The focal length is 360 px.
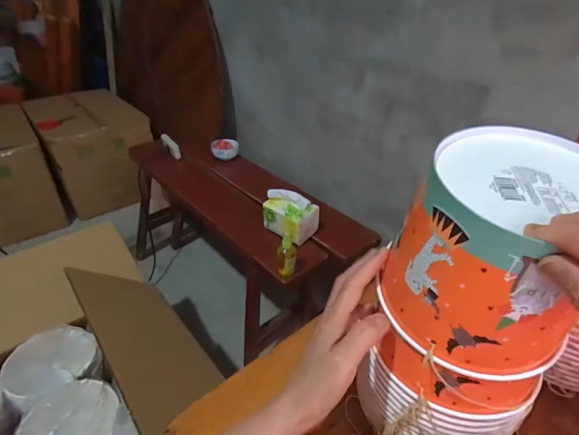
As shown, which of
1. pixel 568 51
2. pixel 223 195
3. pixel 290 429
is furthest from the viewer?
pixel 223 195

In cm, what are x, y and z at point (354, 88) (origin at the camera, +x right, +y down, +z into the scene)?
(20.0, -39.6, 110.5)

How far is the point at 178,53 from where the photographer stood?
1.71 m

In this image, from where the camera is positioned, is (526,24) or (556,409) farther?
(526,24)

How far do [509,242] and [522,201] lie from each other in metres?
0.05

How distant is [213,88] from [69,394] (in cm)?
151.5

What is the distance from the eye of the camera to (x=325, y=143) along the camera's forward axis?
1280 millimetres

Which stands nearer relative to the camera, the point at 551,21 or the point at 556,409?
the point at 556,409

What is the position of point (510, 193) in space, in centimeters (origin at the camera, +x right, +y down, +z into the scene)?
(15.3, -1.7, 24.9)

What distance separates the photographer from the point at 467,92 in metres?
0.82

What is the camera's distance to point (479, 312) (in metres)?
0.25

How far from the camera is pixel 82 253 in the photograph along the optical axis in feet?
3.14

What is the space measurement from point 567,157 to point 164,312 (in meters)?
0.71

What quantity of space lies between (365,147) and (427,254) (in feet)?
2.99

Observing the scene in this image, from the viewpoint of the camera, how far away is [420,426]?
1.079 feet

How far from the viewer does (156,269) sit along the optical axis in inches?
58.14

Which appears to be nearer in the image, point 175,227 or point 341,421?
point 341,421

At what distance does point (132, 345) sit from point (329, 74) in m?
0.96

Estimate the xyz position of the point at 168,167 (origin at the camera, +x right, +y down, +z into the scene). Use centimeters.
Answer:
(-45.3, -18.8, 134.4)

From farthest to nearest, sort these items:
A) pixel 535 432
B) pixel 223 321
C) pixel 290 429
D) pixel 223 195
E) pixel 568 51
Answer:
pixel 223 321, pixel 223 195, pixel 568 51, pixel 535 432, pixel 290 429

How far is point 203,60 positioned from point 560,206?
182.7 centimetres

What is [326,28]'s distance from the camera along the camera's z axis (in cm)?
113.6

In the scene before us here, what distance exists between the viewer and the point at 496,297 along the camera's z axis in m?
0.24
